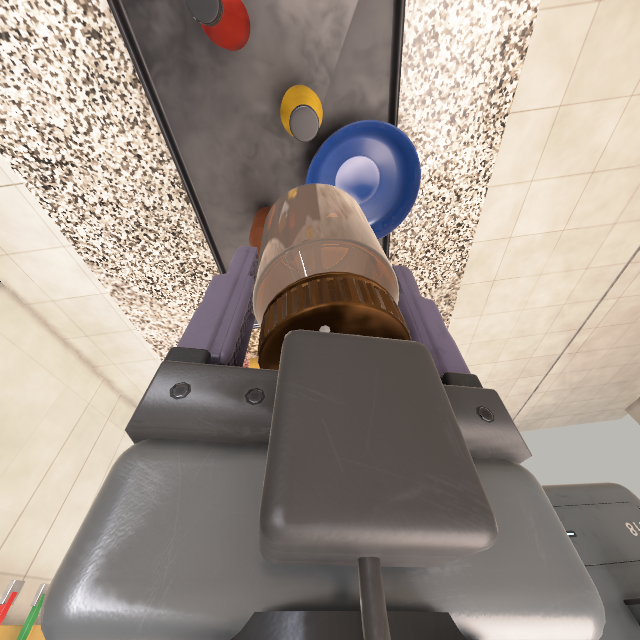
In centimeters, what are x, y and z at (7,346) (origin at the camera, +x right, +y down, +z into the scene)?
(-170.8, 14.5, 150.5)

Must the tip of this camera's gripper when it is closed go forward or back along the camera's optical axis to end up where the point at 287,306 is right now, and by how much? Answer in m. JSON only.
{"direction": "back", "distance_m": 0.066}

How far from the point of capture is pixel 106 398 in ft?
6.928

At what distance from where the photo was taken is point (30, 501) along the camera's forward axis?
1515mm

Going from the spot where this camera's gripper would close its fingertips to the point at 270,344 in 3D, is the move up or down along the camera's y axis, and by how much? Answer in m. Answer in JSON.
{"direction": "down", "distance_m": 0.032}

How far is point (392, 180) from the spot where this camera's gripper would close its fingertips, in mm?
377

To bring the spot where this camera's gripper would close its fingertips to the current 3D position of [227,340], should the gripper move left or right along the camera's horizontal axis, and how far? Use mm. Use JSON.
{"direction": "left", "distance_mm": 33}

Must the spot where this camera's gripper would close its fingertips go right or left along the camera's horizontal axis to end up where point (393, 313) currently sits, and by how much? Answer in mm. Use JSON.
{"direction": "right", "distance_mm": 23}

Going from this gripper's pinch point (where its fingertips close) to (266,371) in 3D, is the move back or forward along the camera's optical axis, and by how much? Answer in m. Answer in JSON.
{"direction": "back", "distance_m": 0.082}

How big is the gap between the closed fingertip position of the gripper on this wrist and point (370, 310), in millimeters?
74

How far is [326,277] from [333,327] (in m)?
0.019

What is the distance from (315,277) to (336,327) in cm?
2.0

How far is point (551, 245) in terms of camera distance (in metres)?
1.639

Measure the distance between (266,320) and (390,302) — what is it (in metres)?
0.045

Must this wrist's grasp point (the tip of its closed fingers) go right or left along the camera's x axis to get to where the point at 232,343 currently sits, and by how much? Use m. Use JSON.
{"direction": "left", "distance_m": 0.032}

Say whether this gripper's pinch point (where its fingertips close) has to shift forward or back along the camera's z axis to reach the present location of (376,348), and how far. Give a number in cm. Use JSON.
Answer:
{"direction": "back", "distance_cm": 10.1}

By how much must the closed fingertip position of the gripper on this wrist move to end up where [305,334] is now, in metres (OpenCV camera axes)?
(-0.005, 0.027, -0.101)

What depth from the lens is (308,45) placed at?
13.77 inches

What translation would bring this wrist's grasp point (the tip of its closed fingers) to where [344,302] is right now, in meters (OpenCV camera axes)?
(0.006, 0.019, -0.071)

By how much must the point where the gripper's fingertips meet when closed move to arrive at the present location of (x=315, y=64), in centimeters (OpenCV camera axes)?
(-0.8, -31.2, 20.6)
